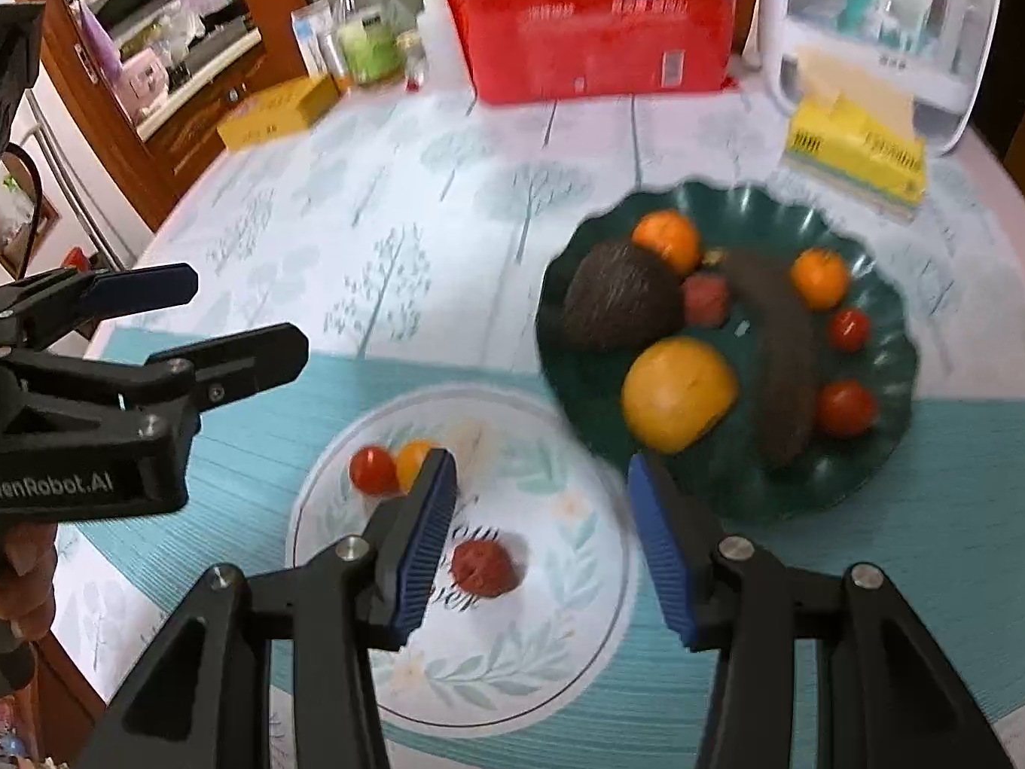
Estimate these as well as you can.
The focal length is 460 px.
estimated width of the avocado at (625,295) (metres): 0.06
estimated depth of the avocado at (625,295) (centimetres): 23
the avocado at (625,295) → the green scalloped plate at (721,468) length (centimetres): 10
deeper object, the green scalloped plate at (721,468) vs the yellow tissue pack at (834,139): yellow tissue pack
